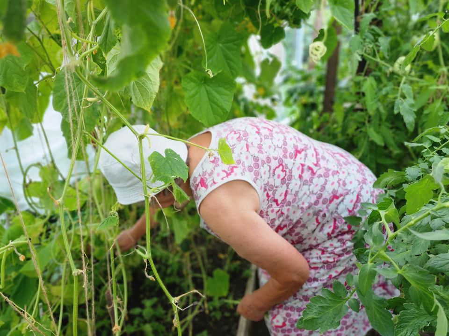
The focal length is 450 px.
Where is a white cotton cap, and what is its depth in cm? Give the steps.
Location: (133, 161)
Edge pixels: (110, 184), (158, 136)
Span in pixels = sqrt((158 - 110)^2 + (184 - 136)^2) = 68 px
Physical span ≈ 19.0 cm
Depth = focal length * physical span / span in pixels = 450 * 19.0 / 68 = 125.7 cm
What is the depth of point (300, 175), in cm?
133.9
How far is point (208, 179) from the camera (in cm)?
125.2
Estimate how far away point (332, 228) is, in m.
1.404
